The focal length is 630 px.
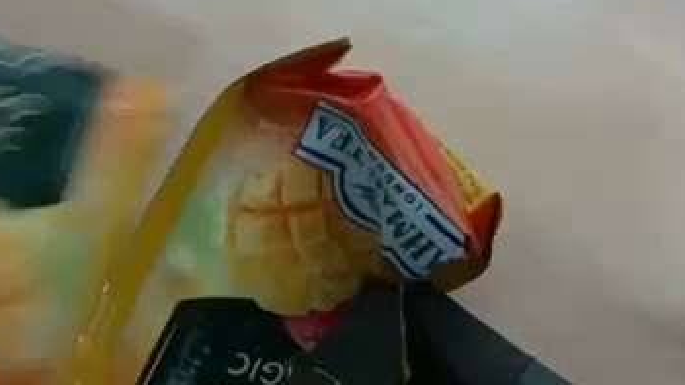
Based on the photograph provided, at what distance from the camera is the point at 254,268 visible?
10.5 centimetres

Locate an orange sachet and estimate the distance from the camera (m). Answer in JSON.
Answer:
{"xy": [344, 178], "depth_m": 0.103}

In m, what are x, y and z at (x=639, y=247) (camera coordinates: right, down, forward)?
(0.052, 0.010, 0.110)

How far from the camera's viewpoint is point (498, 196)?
10.5 centimetres

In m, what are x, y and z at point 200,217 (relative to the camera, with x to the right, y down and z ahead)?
(-0.024, 0.004, 0.108)

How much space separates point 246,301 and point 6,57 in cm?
6.2

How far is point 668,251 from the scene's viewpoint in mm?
110

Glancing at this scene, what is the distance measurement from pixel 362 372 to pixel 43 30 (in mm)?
90

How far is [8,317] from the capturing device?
0.10 m

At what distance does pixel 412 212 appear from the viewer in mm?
101

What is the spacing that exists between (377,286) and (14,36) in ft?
0.27

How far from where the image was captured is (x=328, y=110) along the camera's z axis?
4.07 inches

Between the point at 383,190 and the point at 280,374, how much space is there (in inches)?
1.33

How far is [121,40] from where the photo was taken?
0.12 metres

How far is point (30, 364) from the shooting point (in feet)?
0.34
